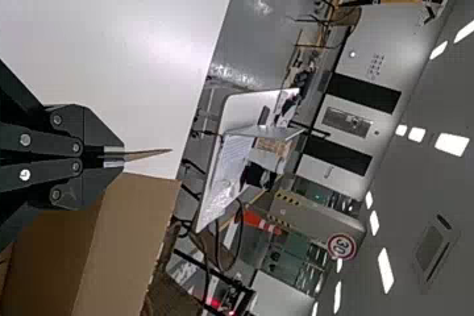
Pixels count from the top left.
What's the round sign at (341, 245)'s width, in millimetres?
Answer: Roughly 436 mm.
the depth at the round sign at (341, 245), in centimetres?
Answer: Roughly 463.3 cm.
